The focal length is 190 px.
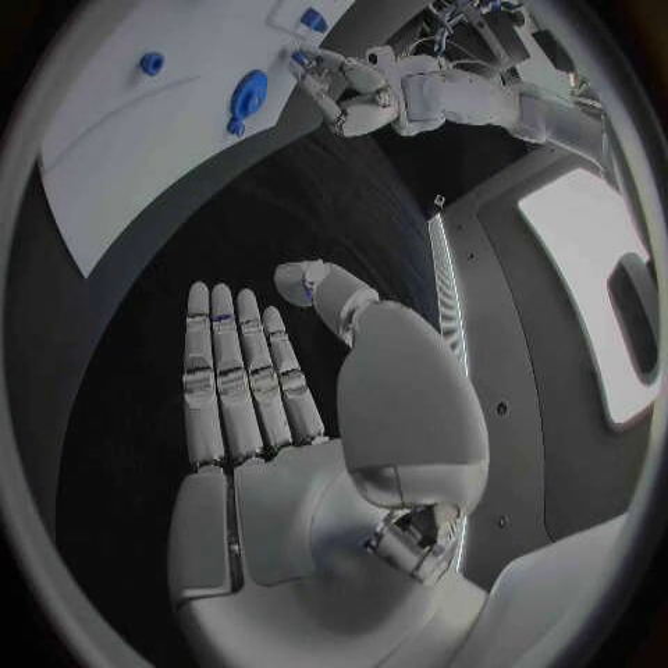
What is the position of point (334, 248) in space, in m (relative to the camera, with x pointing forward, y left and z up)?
(1.019, -0.034, 0.384)

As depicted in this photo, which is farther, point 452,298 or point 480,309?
point 452,298

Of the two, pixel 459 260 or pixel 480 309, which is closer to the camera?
pixel 480 309

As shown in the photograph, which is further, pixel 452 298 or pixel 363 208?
pixel 452 298

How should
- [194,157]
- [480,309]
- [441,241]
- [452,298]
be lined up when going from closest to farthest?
[194,157] < [480,309] < [452,298] < [441,241]

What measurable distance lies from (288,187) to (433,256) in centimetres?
254.8

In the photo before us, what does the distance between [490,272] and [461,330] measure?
66.2 centimetres

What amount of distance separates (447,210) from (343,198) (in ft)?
8.79

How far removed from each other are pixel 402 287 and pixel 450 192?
241.0 cm

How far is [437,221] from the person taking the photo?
9.186ft

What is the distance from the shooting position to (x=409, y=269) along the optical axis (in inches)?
67.90

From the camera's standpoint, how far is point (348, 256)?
108.8cm

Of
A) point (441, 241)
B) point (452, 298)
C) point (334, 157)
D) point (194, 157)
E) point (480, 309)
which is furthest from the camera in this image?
point (441, 241)

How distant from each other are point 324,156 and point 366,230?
559 mm

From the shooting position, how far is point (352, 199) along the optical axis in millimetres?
1269

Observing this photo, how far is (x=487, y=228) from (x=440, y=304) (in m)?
1.08

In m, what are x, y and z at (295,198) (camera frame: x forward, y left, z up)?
(0.893, 0.175, 0.576)

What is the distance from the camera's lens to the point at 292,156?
0.94 metres

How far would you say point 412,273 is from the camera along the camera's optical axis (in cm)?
174.5

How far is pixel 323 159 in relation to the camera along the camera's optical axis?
3.759ft

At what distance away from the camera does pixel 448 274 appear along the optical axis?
219.1cm

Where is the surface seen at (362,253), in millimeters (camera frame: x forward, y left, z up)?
(1198, -226, 424)

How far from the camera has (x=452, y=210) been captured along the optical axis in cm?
252.8
